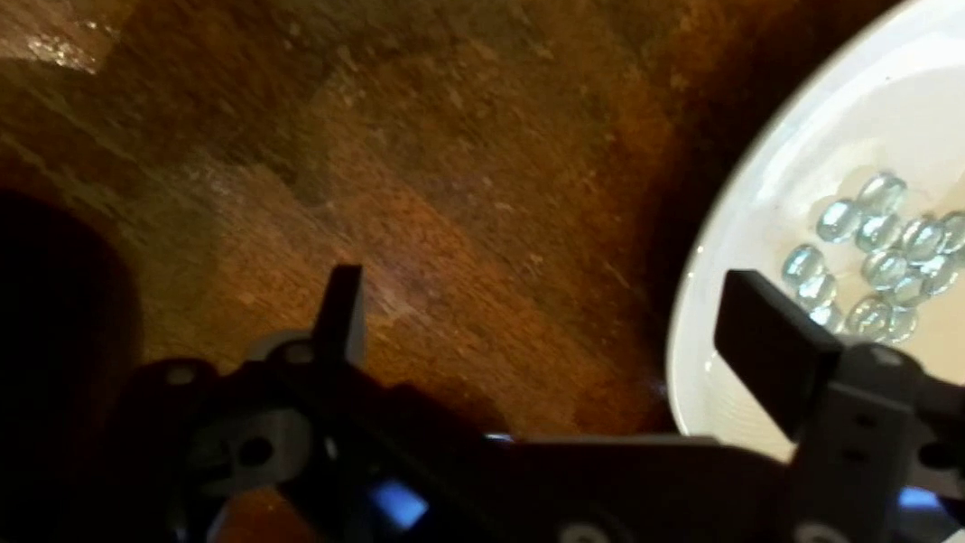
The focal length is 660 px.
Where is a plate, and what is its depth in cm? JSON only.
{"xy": [884, 112], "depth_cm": 24.0}
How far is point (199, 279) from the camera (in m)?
0.186
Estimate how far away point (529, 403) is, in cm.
25.7
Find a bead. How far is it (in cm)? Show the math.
Location: (839, 220)
Opposite edges: (824, 240), (853, 204)
Size in the image = √((853 - 824)² + (240 - 204)²) = 46 px
Actual size ≈ 1.7 cm
Distance from the camera = focal length × actual size / size in the image = 660 × 1.7 / 46 = 24.4 cm
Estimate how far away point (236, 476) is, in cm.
11.3
